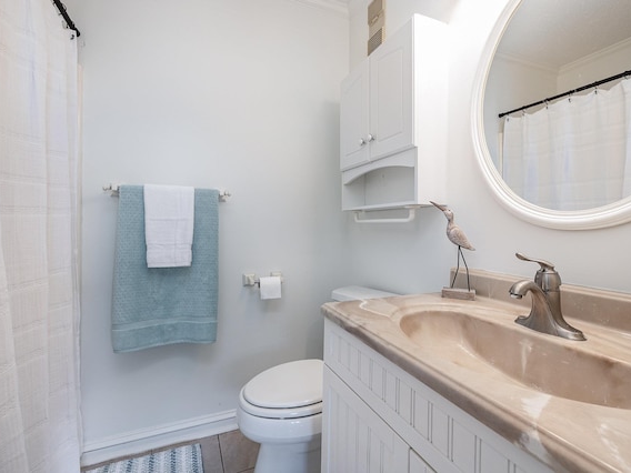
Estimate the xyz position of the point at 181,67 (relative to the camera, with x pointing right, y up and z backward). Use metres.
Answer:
(-0.69, 0.88, -1.56)

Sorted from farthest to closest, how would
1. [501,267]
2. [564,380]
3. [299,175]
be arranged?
[299,175]
[501,267]
[564,380]

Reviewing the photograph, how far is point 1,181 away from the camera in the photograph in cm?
83

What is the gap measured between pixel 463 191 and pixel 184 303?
1364 mm

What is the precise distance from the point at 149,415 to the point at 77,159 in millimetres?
1283

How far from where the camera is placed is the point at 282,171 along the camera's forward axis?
178 centimetres

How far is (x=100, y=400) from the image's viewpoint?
1448 mm

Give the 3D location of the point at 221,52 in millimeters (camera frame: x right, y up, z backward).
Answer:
(-510, 999, -1639)

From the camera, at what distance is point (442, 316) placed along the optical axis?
3.00 ft

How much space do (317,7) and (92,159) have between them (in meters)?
1.53

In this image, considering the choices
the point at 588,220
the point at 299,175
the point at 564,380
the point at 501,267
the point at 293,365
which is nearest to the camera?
the point at 564,380

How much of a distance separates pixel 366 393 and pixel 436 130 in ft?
3.25

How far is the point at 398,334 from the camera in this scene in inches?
27.5

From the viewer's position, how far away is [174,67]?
5.09ft

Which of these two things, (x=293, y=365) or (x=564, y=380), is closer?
(x=564, y=380)

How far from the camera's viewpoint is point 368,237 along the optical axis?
68.8 inches

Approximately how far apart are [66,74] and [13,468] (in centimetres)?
133

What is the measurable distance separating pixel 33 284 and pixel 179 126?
0.96 meters

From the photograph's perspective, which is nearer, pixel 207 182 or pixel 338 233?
pixel 207 182

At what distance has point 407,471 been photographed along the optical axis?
60 cm

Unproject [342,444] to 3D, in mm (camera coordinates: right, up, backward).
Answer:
(77, -591, -856)

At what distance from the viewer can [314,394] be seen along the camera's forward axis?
1.18 m

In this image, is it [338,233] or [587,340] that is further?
[338,233]
